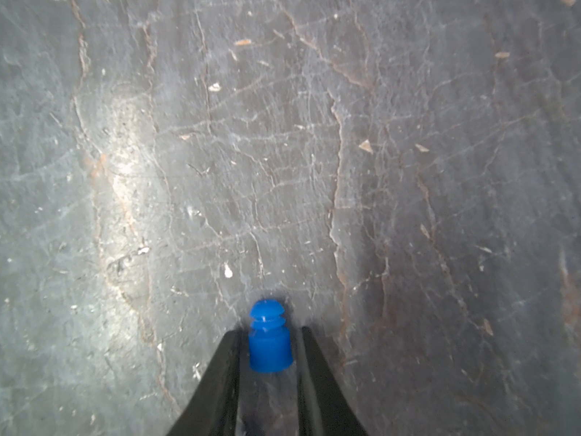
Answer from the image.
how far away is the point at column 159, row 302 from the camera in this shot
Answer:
9.5 centimetres.
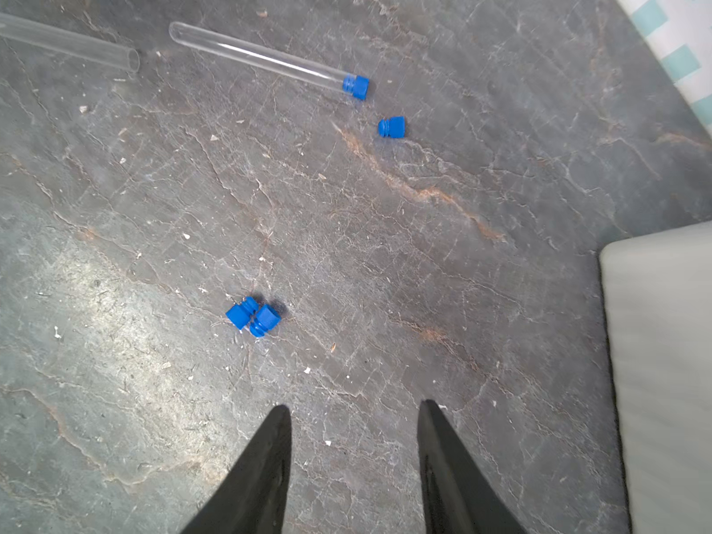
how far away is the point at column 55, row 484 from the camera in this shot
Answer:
19.7 centimetres.
